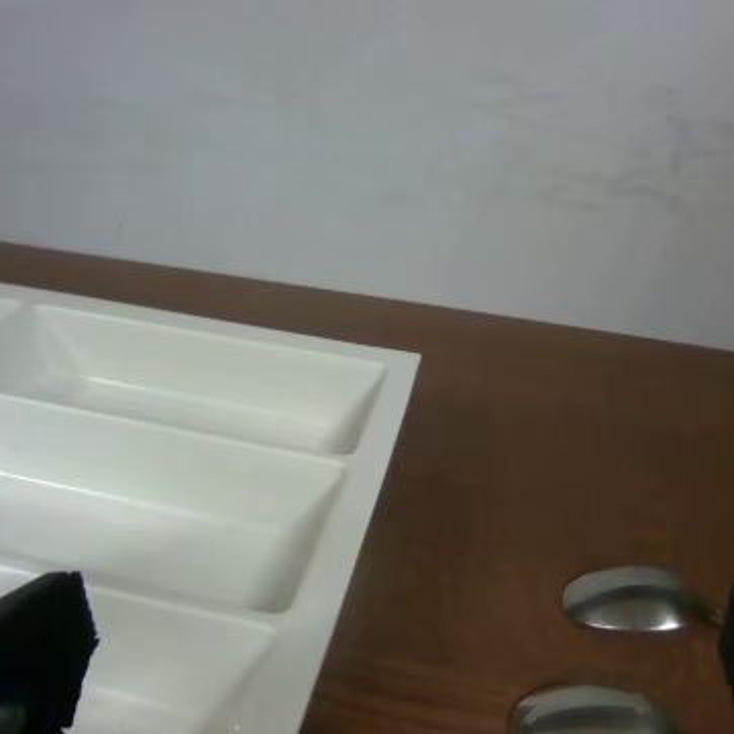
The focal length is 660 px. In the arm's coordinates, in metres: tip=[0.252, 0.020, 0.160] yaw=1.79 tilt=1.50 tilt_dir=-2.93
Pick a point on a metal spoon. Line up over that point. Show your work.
Metal spoon: pixel (635, 598)
Spot straight below the gripper: below the image
Error right in the image: about 0.134 m
Error up in the image: about 0.167 m
Image right, in the arm's axes = (cos(yaw), sin(yaw)) = (cos(1.79), sin(1.79)) = (-0.217, 0.976)
Image up, in the arm's axes = (-sin(yaw), cos(yaw)) = (-0.976, -0.217)
Move = error right * image right + error up * image up = 0.134 * (-0.217, 0.976) + 0.167 * (-0.976, -0.217) = (-0.192, 0.095) m
Target = tip + move = (0.252, 0.020) + (-0.192, 0.095) = (0.060, 0.115) m
Distance to move = sqrt((-0.192)^2 + 0.095^2) = 0.214 m
Lined up before the move (within 0.02 m)? 0.214 >= 0.02, so no
